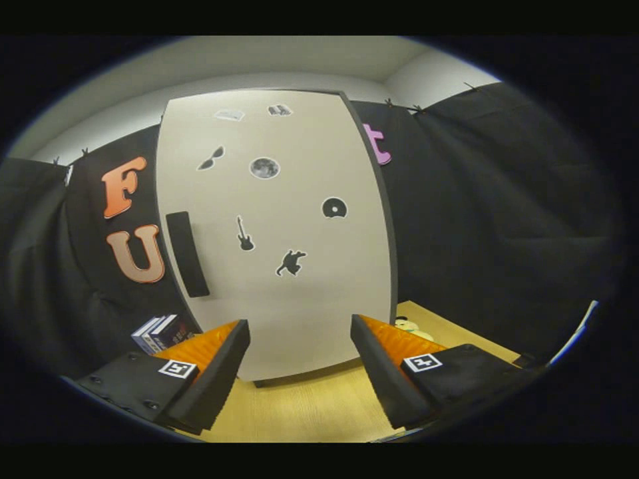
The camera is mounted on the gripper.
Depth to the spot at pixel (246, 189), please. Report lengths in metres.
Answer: roughly 0.324 metres
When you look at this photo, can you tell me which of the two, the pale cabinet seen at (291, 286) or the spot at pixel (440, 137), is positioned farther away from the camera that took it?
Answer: the spot at pixel (440, 137)
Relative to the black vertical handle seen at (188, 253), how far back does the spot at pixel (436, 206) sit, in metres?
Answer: roughly 0.807 metres
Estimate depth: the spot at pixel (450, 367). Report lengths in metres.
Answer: roughly 0.066 metres
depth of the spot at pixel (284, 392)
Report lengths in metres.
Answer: roughly 0.446 metres
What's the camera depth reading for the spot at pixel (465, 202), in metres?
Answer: roughly 0.955 metres
